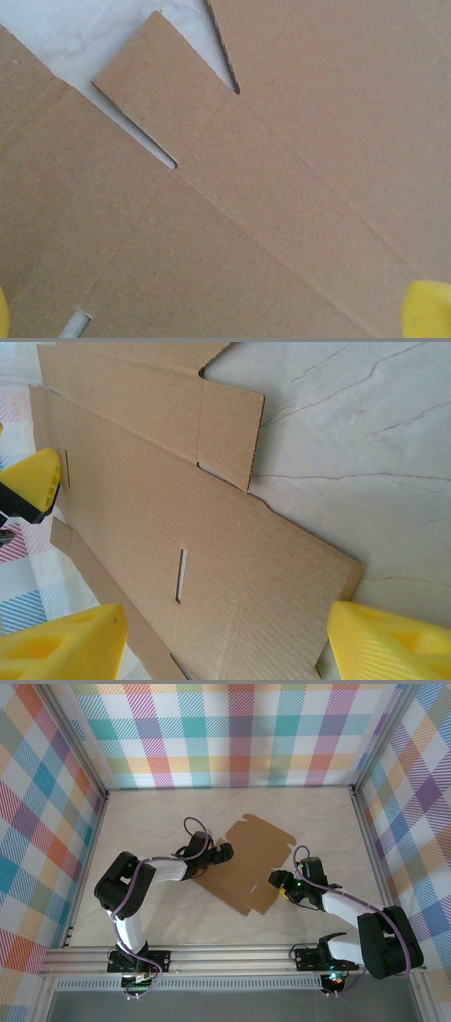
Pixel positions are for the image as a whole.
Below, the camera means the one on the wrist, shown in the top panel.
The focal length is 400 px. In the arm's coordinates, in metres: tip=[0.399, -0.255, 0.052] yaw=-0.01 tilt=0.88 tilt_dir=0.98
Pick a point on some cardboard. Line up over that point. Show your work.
Cardboard: at (216, 213)
Going straight down, the gripper lands at: (145, 293)
Offset right in the image ~ 0.025 m
Offset up in the image ~ 0.025 m
Image right, in the arm's axes = (cos(yaw), sin(yaw)) = (cos(-0.01), sin(-0.01)) = (1.000, -0.010)
Image up, in the arm's axes = (-sin(yaw), cos(yaw)) = (0.010, 1.000)
Move = offset right * image right + offset up * image up = 0.025 * (1.000, -0.010) + 0.025 * (0.010, 1.000) = (0.025, 0.025) m
New position = tip + move = (0.399, -0.255) + (0.025, 0.025) = (0.424, -0.230) m
Distance to move = sqrt(0.025**2 + 0.025**2) = 0.035 m
Lined up before moving (within 0.02 m)? 0.035 >= 0.02, so no
